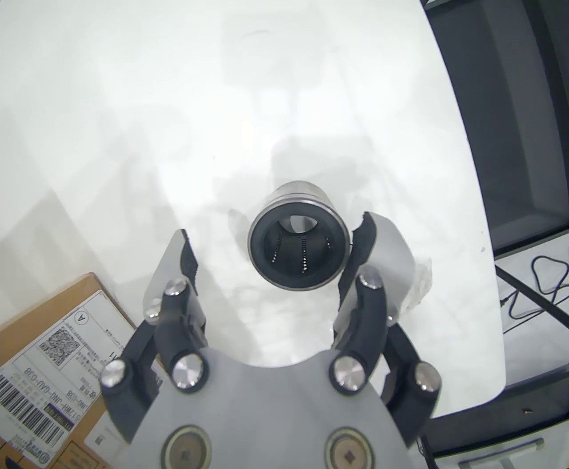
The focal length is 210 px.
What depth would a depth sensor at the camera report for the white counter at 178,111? 0.157 m
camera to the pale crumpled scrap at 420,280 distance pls 0.171 m
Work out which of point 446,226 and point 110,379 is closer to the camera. Point 110,379
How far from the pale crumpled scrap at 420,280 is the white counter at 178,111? 0.237 m
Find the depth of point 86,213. 0.197 m
